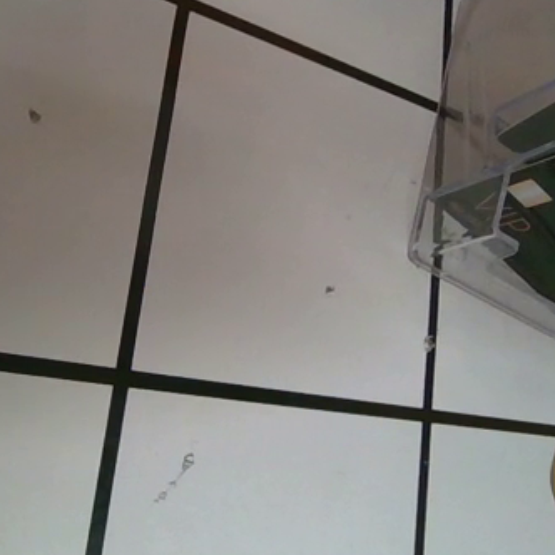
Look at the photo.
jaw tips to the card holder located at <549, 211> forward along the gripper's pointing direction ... 10 centimetres.
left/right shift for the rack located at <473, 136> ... Right: 8 centimetres.
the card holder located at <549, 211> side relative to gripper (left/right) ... Right.
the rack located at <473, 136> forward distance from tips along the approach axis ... 13 centimetres.
